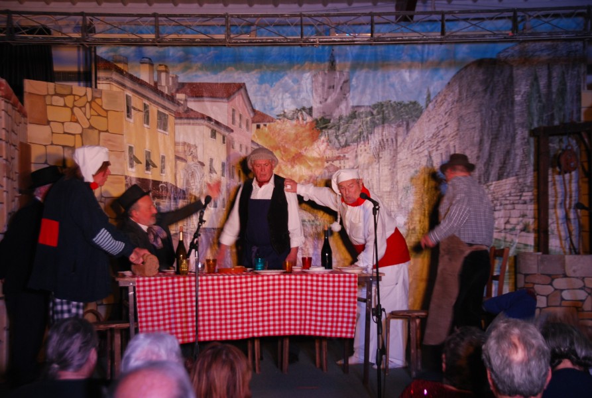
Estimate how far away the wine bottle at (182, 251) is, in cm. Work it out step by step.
Endpoints: (181, 226), (182, 274)
Actual size ≈ 33.2 cm
Size in the image = √((182 − 181)² + (274 − 226)²) = 48 px
Focal length ≈ 1240 px
Distance from the camera = focal length × actual size / size in the image = 1240 × 33.2 / 48 = 857.7 cm
